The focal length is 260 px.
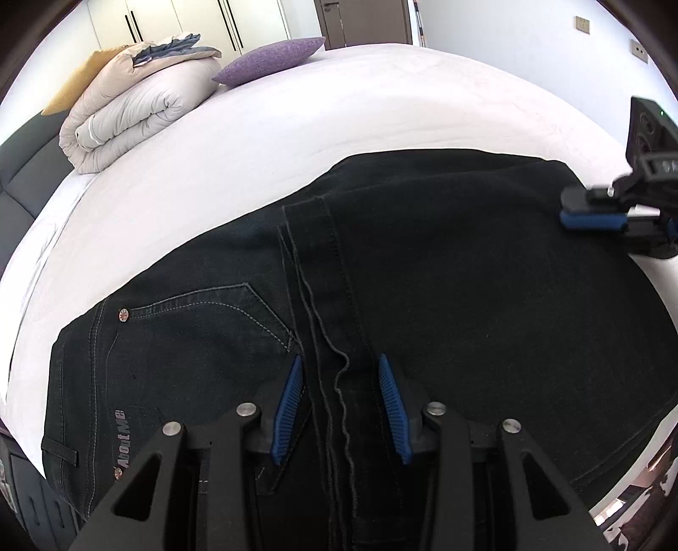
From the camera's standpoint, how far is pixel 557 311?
122 mm

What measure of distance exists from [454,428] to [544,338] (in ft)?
0.33

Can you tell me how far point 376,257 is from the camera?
152mm

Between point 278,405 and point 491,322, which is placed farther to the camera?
point 491,322

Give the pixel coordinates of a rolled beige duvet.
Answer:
[140, 101]

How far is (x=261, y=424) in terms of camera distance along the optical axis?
77 millimetres

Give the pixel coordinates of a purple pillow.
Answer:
(271, 59)

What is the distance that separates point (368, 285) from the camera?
0.483ft

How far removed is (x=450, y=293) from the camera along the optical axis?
13.9 centimetres

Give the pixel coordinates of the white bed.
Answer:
(339, 106)

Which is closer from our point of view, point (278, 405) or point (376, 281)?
point (278, 405)

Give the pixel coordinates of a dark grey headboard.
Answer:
(25,169)

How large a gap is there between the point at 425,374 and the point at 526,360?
0.206 ft

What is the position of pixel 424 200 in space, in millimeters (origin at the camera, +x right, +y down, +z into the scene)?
(57, -62, 162)

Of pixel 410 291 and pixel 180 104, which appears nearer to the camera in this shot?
pixel 410 291

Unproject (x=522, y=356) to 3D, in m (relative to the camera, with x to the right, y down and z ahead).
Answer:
(0.103, 0.035, 0.119)

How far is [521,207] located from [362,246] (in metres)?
0.13

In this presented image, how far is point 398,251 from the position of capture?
0.495 ft

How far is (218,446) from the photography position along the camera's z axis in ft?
0.20

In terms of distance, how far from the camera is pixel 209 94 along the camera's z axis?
27.91 inches
